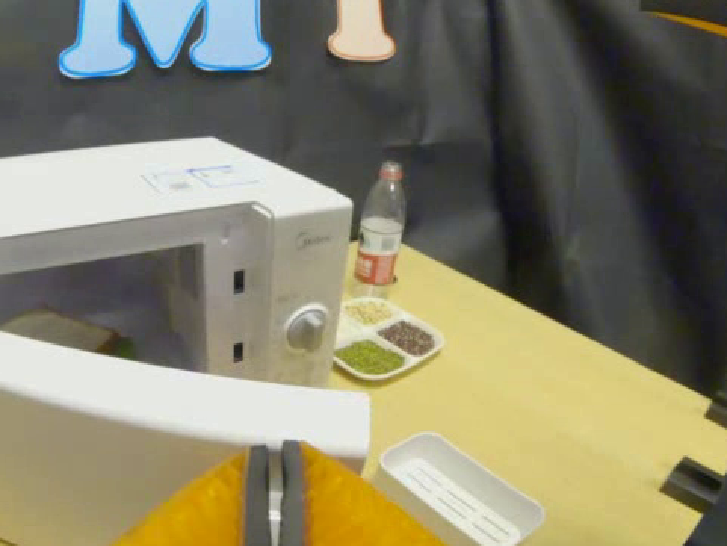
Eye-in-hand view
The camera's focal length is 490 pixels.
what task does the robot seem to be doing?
It looks to be opening or closing the microwave door, with food inside.

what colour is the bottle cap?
red

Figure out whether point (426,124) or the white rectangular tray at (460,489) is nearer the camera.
the white rectangular tray at (460,489)

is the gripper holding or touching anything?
nothing visibly held, contact unclear

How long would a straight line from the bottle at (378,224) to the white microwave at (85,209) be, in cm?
45.2 cm

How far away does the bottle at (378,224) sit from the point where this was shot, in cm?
70.0 cm

